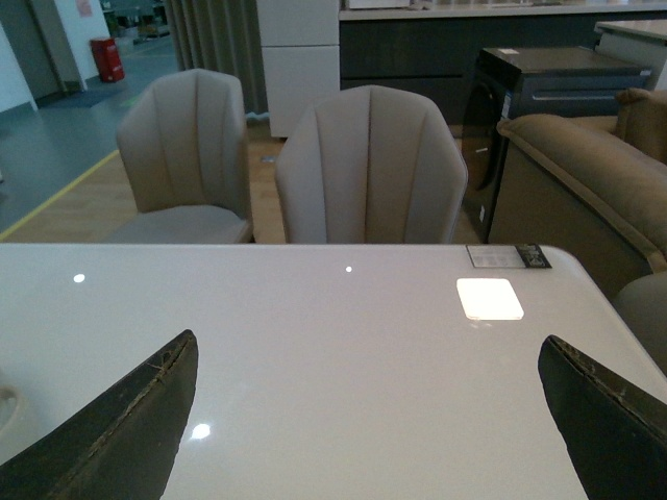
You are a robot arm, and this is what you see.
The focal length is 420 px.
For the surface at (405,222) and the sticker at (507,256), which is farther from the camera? It's the surface at (405,222).
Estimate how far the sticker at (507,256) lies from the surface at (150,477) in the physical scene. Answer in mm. About 805 mm.
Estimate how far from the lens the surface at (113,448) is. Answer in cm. It's about 6.7 cm away.
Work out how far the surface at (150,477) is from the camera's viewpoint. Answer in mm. Roughly 79 mm.
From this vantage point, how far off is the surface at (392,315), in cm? Somewhere near 65.5 cm.
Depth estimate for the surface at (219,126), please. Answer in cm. Maybe 128.3 cm.
